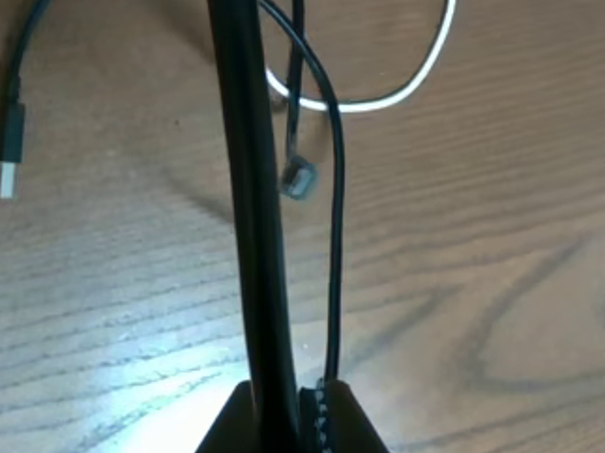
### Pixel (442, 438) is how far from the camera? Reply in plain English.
Close to 0.298 m.

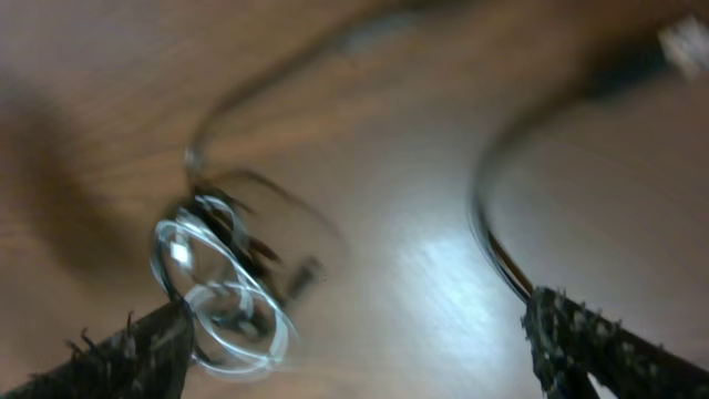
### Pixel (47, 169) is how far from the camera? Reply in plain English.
Close to 0.334 m.

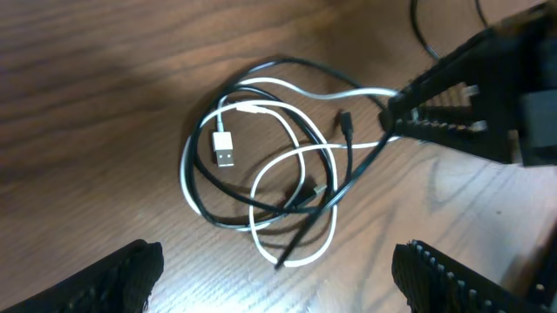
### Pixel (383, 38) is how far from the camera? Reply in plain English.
Close to 0.306 m.

